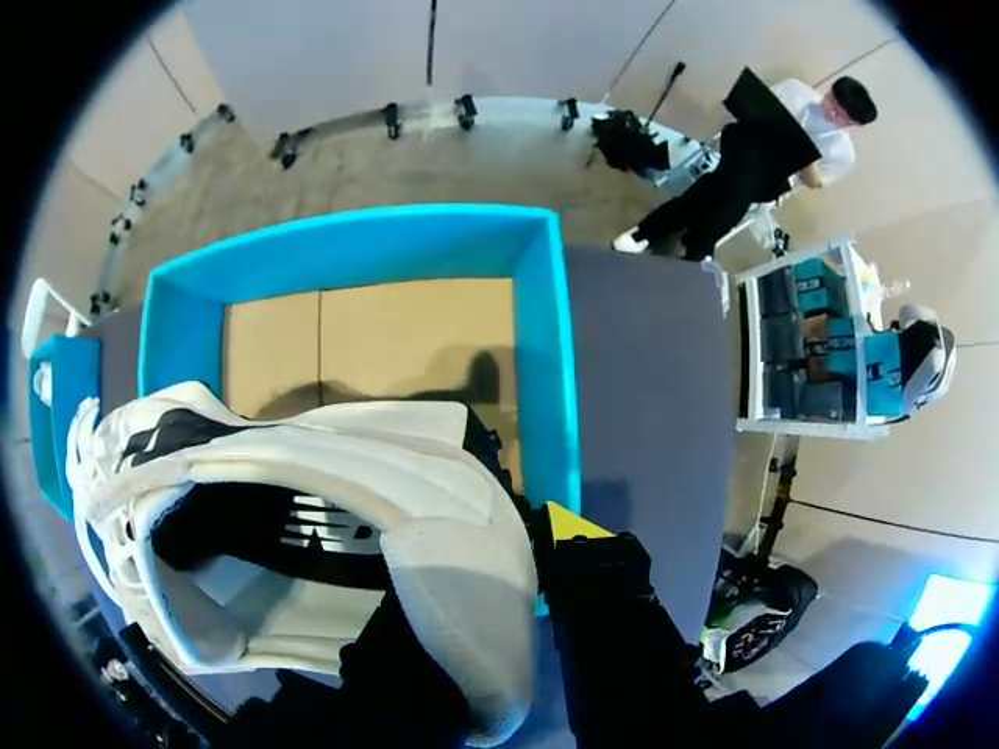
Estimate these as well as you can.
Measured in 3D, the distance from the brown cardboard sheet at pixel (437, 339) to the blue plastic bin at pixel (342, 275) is 11.8 centimetres.
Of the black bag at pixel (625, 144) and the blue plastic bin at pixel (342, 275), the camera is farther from the black bag.
